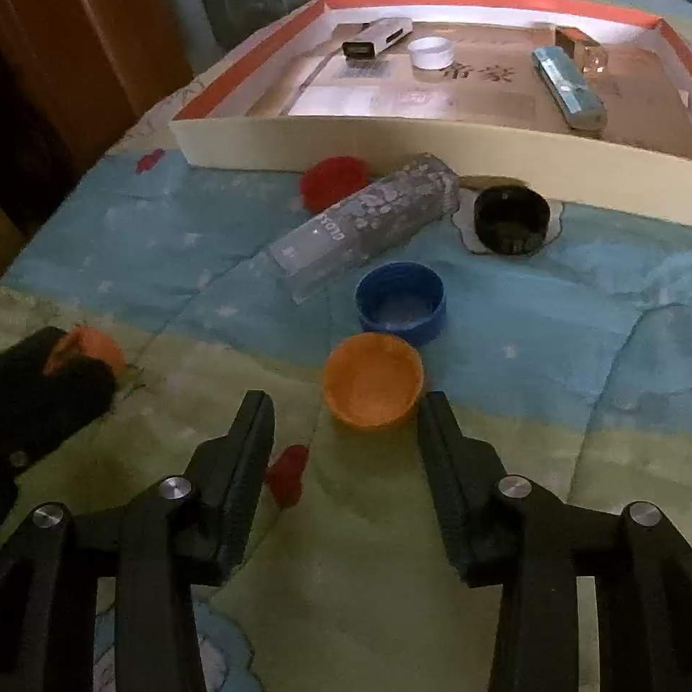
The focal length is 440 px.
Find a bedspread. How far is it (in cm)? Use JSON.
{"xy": [680, 300], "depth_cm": 13.1}
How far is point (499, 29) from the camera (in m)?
0.304
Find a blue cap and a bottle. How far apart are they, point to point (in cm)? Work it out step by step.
Blue cap: pixel (401, 300), depth: about 15.2 cm
Bottle: pixel (365, 228), depth: about 16.2 cm
Difference across the image: about 2.9 cm
Depth difference = 16.2 - 15.2 = 1.0 cm
Straight-line distance = sqrt(difference across the image^2 + depth difference^2) = sqrt(2.9^2 + 1.0^2) = 3.1 cm
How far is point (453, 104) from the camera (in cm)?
23.2
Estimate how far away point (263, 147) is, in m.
0.211
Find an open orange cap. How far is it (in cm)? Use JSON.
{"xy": [373, 380], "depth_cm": 13.0}
